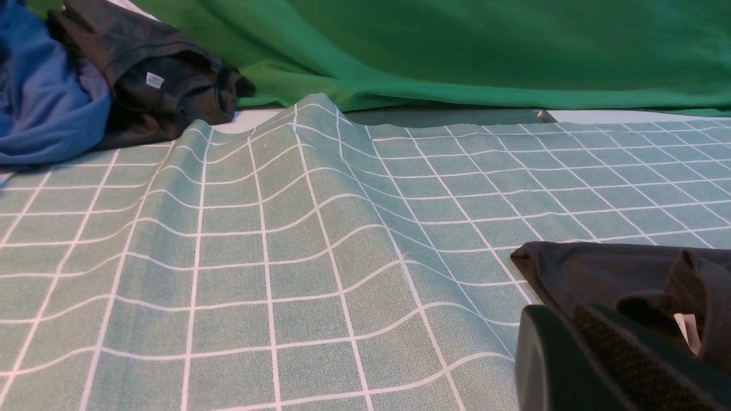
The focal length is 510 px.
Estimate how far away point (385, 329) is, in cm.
32.0
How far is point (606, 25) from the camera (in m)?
0.629
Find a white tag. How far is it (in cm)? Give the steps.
Position in the image: (683, 318)
Opposite edges: (682, 314), (700, 348)
Size in pixels = √((700 − 682)² + (348 − 314)²) = 38 px
Real size ≈ 2.0 cm
Depth = focal length × real size / size in pixels = 510 × 2.0 / 38 = 26.8 cm
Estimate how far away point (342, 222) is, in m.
0.382
